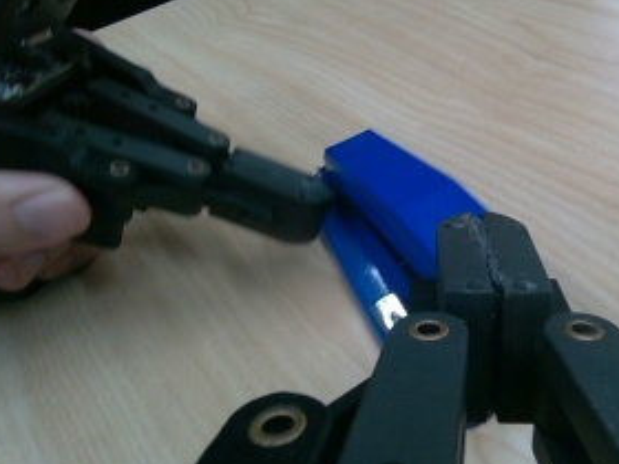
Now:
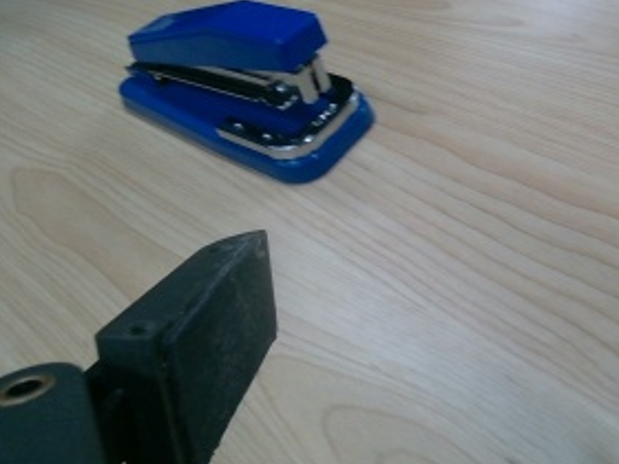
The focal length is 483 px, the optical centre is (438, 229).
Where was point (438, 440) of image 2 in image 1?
out of view
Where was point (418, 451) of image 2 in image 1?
out of view
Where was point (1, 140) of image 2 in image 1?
hidden
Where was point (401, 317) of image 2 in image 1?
out of view
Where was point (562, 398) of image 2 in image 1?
out of view
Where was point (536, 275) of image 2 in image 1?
out of view
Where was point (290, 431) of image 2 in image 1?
out of view
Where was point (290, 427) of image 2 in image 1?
out of view
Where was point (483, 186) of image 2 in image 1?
out of view
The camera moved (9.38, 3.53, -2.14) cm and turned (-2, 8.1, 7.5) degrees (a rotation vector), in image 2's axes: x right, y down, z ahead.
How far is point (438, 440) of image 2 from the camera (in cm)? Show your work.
Same point in image 1: out of view, so can't triangulate
Estimated depth ≈ 13.4 cm
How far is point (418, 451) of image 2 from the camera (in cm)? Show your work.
Same point in image 1: out of view, so can't triangulate
Estimated depth ≈ 13.3 cm
